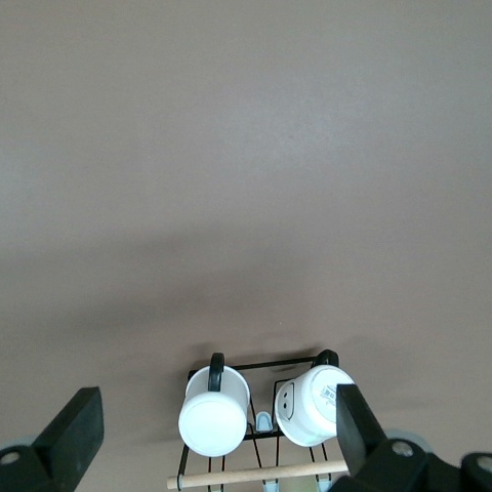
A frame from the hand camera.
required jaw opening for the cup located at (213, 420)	8.1 centimeters
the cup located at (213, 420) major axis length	12.1 centimeters
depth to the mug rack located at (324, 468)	51.8 centimeters
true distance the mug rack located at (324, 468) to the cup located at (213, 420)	16.1 centimeters
